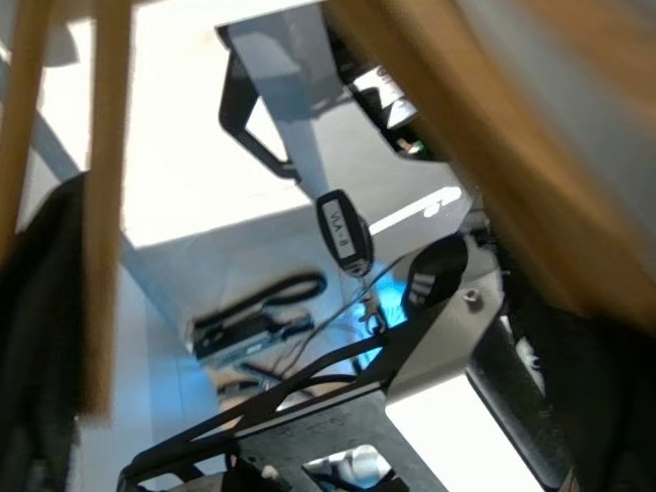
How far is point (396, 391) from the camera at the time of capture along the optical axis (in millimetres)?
386

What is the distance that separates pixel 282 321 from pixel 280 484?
44.21 inches

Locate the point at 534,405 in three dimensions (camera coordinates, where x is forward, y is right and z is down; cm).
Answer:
(40.4, 11.8, 9.3)

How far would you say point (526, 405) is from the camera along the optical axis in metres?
0.401

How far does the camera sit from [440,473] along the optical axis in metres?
0.423

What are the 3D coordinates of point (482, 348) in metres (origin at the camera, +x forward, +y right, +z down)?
(0.377, 0.083, 0.056)

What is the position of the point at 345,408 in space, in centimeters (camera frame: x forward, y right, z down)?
(39.9, 0.8, 9.7)

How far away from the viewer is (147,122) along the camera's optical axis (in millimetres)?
967

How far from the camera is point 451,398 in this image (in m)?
0.383

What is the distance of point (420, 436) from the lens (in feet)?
1.324

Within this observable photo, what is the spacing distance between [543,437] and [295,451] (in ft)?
0.491

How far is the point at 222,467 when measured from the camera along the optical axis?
17.30 inches

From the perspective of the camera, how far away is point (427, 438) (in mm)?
404

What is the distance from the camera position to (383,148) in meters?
0.749
